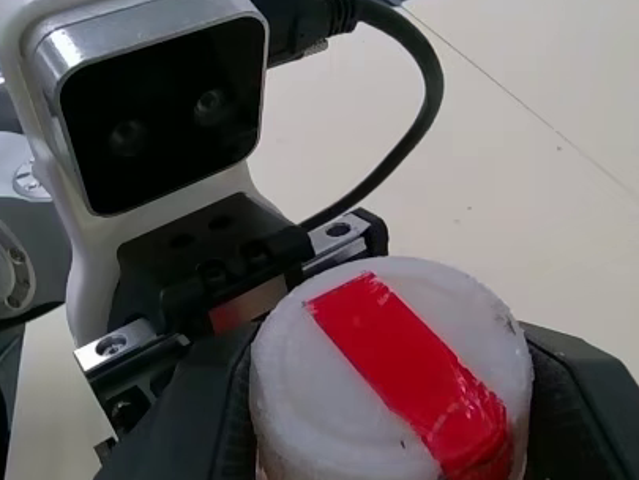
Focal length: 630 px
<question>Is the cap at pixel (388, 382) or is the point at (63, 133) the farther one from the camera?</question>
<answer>point at (63, 133)</answer>
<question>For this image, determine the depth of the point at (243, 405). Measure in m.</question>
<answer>0.08</answer>
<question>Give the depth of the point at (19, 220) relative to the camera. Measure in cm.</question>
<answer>21</answer>
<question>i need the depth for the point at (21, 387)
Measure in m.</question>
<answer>0.34</answer>
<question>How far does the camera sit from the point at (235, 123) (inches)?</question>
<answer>5</answer>
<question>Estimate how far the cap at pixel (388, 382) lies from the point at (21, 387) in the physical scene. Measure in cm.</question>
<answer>32</answer>
